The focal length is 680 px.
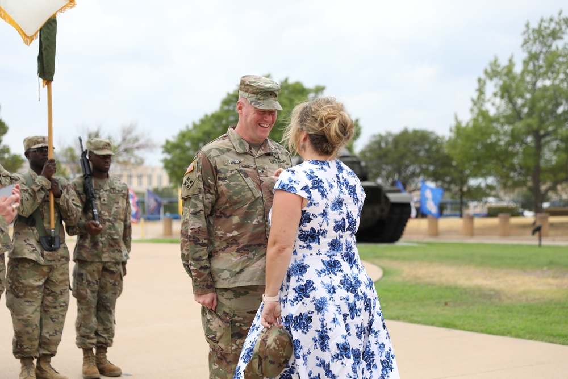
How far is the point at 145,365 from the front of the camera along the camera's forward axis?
583cm

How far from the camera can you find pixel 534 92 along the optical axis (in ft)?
100

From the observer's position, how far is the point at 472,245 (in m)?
20.5

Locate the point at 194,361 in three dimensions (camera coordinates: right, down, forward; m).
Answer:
(-0.78, 1.49, 5.95)

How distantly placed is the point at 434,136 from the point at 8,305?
6154 centimetres

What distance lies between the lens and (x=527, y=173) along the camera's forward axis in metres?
31.7

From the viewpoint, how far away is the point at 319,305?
10.2 feet

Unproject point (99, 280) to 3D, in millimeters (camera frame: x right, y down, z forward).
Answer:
(-1538, 756, 5680)

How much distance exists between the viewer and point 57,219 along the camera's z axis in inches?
214

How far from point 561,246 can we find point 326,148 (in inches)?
711

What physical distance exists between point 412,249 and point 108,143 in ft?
46.0

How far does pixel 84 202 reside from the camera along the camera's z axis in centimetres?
576

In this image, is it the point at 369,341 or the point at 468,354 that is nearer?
the point at 369,341

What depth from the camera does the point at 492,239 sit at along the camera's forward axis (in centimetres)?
2539

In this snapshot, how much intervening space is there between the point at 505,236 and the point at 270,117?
25217mm

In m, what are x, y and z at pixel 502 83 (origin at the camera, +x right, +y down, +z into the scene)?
(9.87, -4.79, 30.78)

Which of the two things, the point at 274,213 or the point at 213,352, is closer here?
the point at 274,213

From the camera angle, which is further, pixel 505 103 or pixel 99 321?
pixel 505 103

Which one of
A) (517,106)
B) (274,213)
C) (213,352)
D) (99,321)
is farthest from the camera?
(517,106)

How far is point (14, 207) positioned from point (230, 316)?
1944 mm

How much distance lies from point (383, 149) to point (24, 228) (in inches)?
2390

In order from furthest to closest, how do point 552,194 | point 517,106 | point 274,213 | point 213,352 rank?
point 552,194
point 517,106
point 213,352
point 274,213

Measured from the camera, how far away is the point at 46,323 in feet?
17.2
